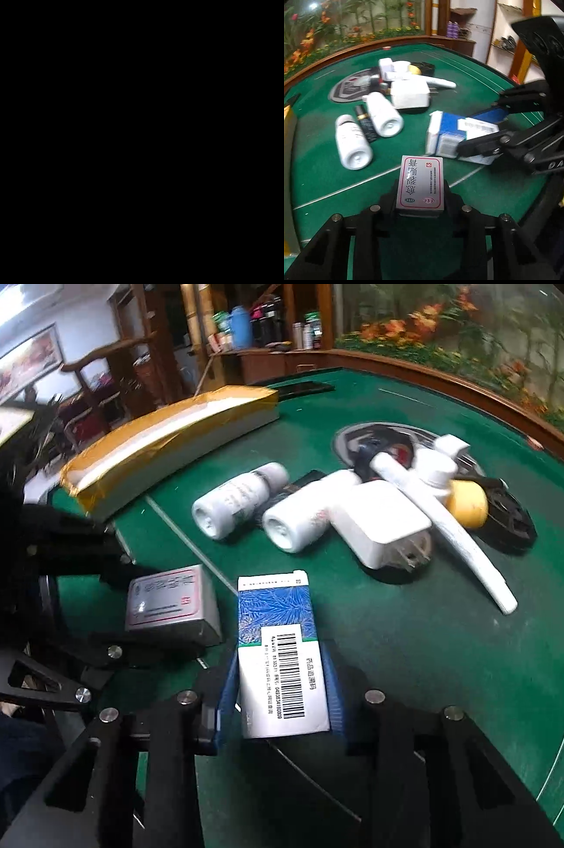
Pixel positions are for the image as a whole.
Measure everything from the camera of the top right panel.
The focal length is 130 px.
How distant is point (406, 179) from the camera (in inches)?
3.69

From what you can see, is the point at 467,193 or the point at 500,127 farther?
the point at 500,127

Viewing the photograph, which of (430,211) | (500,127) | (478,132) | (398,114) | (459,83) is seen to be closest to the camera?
(430,211)

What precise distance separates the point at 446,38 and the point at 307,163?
1595mm

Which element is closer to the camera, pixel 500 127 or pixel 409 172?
pixel 409 172

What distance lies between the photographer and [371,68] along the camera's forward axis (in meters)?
0.346

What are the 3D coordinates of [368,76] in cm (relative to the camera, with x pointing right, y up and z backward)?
(-14.7, 17.6, -30.9)

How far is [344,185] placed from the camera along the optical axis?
0.408 ft

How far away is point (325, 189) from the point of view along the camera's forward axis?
0.118 meters

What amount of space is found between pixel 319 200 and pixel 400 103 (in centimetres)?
16.5

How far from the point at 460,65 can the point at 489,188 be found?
0.393 metres

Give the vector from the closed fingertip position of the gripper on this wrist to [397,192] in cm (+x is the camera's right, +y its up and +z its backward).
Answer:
(-1.4, 0.6, 4.0)

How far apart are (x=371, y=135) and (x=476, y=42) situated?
5.905ft

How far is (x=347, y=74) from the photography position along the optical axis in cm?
33.8

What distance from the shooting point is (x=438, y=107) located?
0.216 metres

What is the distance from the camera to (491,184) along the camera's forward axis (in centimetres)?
13.3

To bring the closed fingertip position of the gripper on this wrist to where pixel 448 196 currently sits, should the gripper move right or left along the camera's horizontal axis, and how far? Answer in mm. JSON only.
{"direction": "right", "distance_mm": 22}

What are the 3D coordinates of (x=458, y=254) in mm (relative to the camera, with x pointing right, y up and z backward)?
(34, -105, -85)

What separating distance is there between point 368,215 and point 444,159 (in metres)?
0.108

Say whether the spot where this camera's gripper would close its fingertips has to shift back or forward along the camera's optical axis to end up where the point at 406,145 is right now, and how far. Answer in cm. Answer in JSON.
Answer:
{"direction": "forward", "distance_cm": 3.6}

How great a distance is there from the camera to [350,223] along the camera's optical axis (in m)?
0.059

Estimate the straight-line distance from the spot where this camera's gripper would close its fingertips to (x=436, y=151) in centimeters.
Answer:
3.9

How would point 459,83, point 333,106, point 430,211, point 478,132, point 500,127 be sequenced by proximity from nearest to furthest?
point 430,211
point 478,132
point 500,127
point 333,106
point 459,83

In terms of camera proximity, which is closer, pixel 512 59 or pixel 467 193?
pixel 467 193

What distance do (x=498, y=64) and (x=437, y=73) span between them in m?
1.257

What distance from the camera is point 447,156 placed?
5.79 inches

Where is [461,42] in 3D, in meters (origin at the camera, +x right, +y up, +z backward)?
(0.442, 1.155, -1.201)
